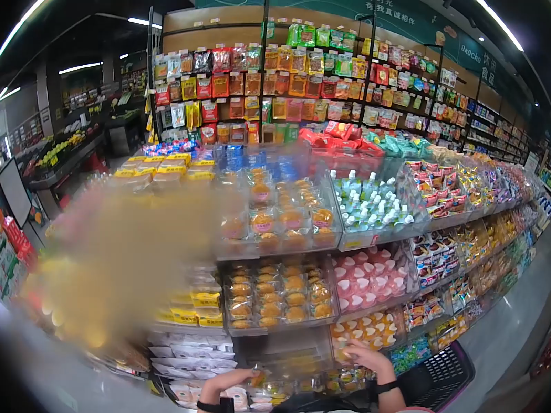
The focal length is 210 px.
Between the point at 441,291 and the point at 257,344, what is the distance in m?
0.864

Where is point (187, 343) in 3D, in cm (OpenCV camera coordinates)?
(-28.5, 43.6, 52.8)

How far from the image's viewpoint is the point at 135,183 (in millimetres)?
407

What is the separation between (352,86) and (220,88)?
4.614 ft

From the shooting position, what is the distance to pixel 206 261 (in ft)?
1.556

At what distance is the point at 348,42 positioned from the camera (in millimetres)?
1639

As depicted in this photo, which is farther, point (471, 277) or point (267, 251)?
point (471, 277)

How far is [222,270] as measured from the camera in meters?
0.548

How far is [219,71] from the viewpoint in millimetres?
1676

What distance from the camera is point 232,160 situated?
2.518ft

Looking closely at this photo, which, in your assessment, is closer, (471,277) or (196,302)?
(196,302)

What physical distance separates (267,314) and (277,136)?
6.893 ft

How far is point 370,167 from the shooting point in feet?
2.327

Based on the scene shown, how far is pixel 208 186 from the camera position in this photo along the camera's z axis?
46.3 centimetres

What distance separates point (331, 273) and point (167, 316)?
0.493 m

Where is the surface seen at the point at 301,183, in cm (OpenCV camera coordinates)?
(7.9, -6.8, 63.5)

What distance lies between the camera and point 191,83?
1743 millimetres

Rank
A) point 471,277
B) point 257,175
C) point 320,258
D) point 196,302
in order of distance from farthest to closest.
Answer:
point 471,277 → point 320,258 → point 257,175 → point 196,302

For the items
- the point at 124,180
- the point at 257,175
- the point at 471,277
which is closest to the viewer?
the point at 124,180

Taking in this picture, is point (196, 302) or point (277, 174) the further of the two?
point (277, 174)

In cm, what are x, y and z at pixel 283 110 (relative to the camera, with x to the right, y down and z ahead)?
(7.6, -102.8, 213.1)

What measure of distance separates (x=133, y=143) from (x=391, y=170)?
3.820 meters

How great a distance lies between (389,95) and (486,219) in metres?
1.844
